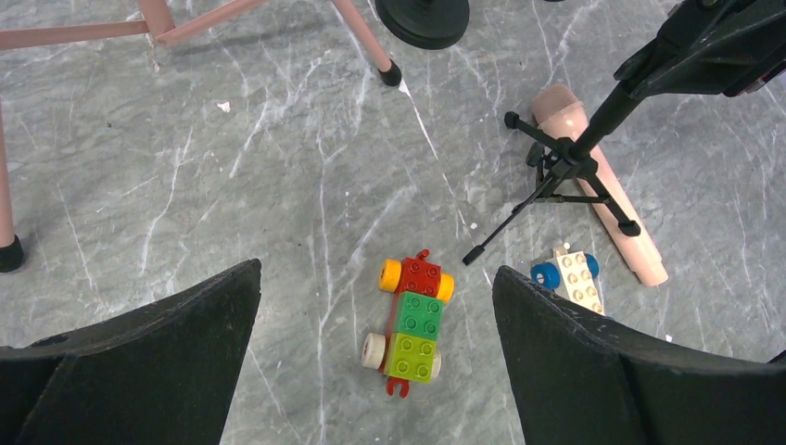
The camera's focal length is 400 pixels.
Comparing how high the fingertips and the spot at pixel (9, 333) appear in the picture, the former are higher.
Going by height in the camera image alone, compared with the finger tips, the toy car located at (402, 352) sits lower.
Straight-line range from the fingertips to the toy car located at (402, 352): 168 mm.
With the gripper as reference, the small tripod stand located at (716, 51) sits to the right.
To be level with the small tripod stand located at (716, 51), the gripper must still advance 145 mm.
